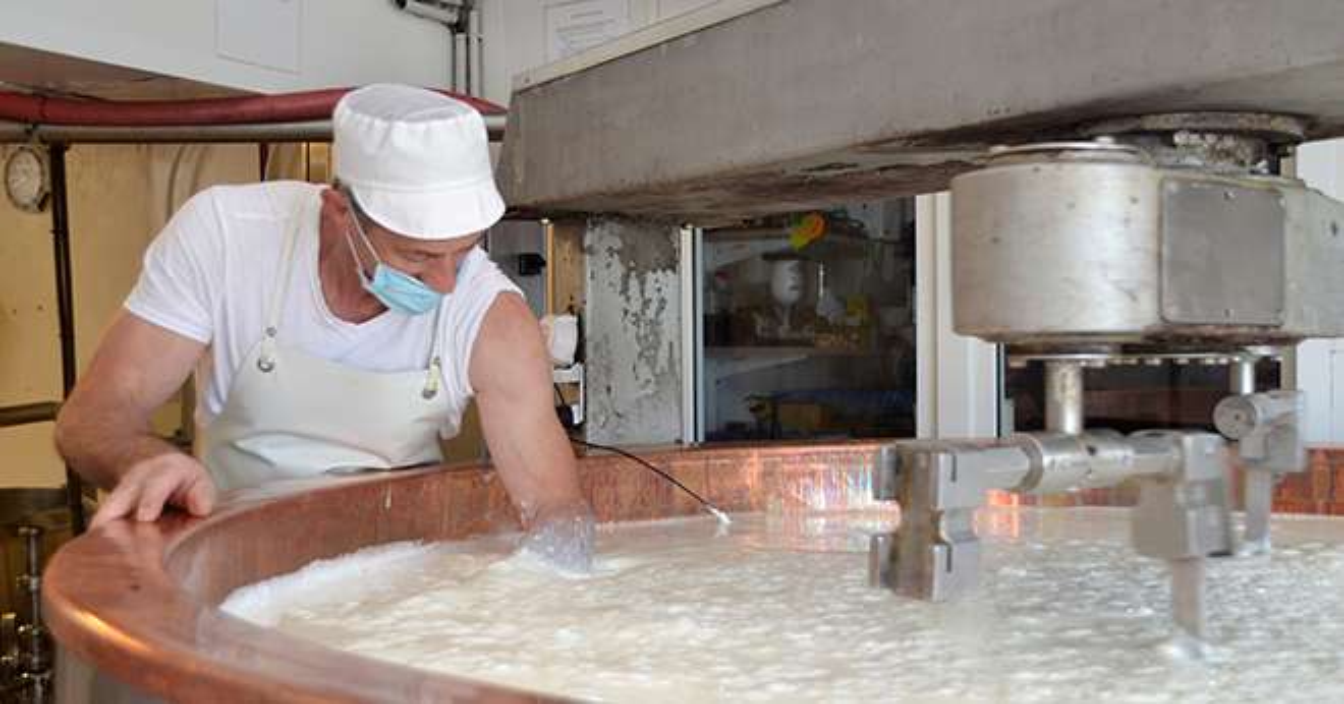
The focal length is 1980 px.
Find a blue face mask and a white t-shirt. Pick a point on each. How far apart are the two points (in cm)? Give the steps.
Blue face mask: at (394, 283), depth ≈ 298.8 cm
White t-shirt: at (241, 287), depth ≈ 310.5 cm
Difference in the image plane ≈ 25.6 cm
Depth difference = 310.5 - 298.8 = 11.7 cm
Total distance = sqrt(difference in the image plane^2 + depth difference^2) = sqrt(25.6^2 + 11.7^2) = 28.1 cm
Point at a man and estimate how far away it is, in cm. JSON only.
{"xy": [330, 330], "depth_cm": 312.6}
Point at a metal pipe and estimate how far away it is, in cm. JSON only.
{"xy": [64, 302], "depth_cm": 448.6}
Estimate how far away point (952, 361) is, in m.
4.376
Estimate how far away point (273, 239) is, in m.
3.153
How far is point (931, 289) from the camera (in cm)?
441.9
